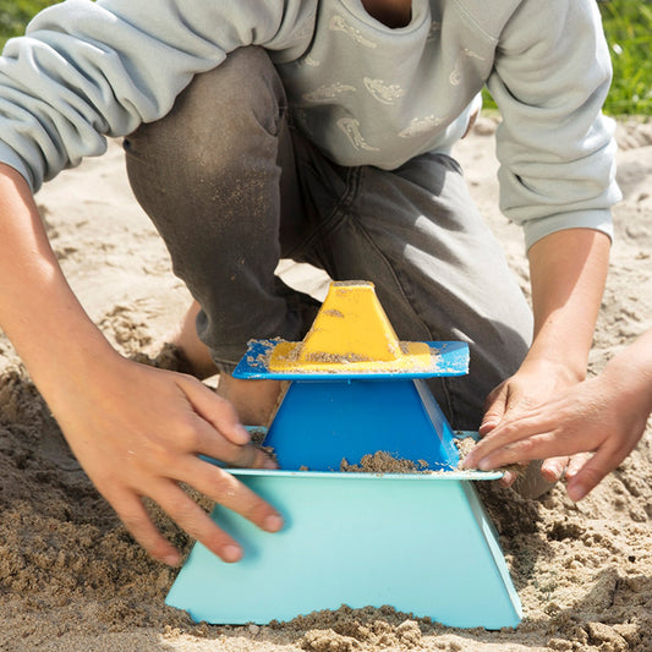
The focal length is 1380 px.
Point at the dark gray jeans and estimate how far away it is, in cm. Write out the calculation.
Pixel: (323, 224)
Edges: (136, 132), (529, 341)
Apparent size = sqrt((529 - 136)**2 + (341 - 132)**2) = 445 px
Actual size ~ 37.3 cm
Distance = focal length * actual size / apparent size = 1380 * 37.3 / 445 = 115.7 cm
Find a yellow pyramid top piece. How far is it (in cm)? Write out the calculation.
Pixel: (351, 338)
Edges: (274, 348), (426, 344)
Apparent size = sqrt((426 - 274)**2 + (348 - 344)**2) = 152 px
Actual size ~ 10.1 cm
Distance = focal length * actual size / apparent size = 1380 * 10.1 / 152 = 91.7 cm
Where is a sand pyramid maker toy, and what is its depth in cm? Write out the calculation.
Pixel: (357, 509)
Edges: (352, 604), (365, 284)
Apparent size = sqrt((365 - 352)**2 + (604 - 284)**2) = 320 px
Actual size ~ 21.1 cm
Distance = focal length * actual size / apparent size = 1380 * 21.1 / 320 = 91.0 cm
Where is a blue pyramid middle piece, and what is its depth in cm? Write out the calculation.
Pixel: (360, 423)
Edges: (272, 423), (450, 428)
Apparent size = sqrt((450 - 272)**2 + (428 - 423)**2) = 178 px
Actual size ~ 11.9 cm
Distance = focal length * actual size / apparent size = 1380 * 11.9 / 178 = 92.3 cm
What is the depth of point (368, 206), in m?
1.201
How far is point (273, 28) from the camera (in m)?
1.001
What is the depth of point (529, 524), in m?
1.030
